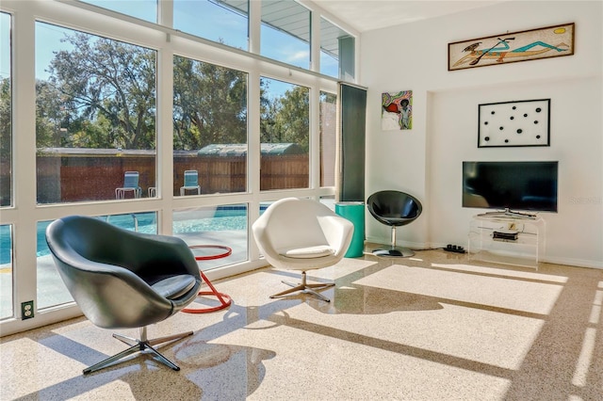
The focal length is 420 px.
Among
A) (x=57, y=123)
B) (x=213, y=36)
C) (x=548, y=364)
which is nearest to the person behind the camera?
(x=548, y=364)

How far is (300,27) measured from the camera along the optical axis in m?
5.56

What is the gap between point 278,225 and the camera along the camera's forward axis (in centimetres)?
409

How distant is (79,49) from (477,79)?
4.70 m

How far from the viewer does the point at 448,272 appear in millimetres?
4848

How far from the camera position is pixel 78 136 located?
3291 millimetres

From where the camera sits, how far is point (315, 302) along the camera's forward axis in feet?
12.3

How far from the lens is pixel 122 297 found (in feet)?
7.29

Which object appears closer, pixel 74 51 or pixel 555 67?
pixel 74 51

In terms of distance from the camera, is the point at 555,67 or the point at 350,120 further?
the point at 350,120

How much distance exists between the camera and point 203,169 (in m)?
4.28

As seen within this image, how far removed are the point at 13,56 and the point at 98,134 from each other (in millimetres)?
764

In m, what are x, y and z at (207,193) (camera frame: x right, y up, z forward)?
(-0.96, 0.07, 4.34)

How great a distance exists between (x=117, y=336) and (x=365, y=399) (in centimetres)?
175

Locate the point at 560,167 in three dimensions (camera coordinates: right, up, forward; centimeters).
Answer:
(320, 41, 521)

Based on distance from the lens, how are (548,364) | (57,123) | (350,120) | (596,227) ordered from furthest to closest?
(350,120) → (596,227) → (57,123) → (548,364)

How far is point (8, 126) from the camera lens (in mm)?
2914

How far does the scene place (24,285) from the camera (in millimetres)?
2986

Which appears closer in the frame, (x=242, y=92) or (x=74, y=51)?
(x=74, y=51)

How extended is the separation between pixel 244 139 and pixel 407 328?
273 centimetres

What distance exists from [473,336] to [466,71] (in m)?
3.94

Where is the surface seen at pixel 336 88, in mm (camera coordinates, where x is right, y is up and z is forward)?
(519, 1641, 6191)

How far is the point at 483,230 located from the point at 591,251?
49.2 inches
